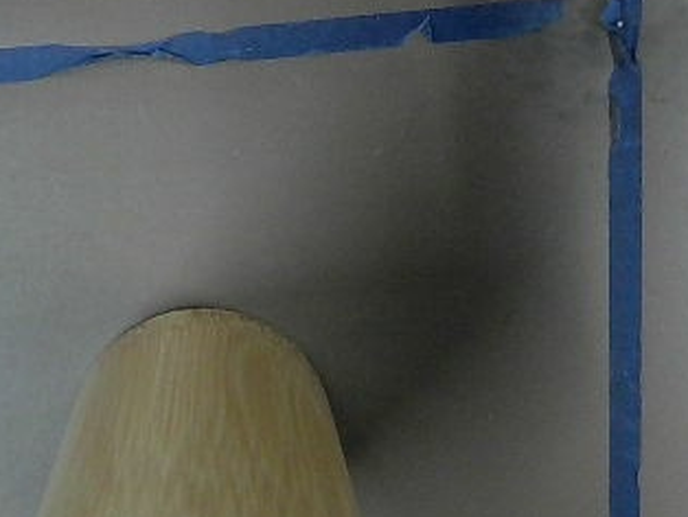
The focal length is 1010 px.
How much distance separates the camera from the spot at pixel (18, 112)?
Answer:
Approx. 286 mm.
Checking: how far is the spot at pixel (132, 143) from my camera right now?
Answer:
Approx. 292 mm.
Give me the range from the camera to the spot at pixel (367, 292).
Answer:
Approx. 312 mm.
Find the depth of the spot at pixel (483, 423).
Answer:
Approx. 328 mm.
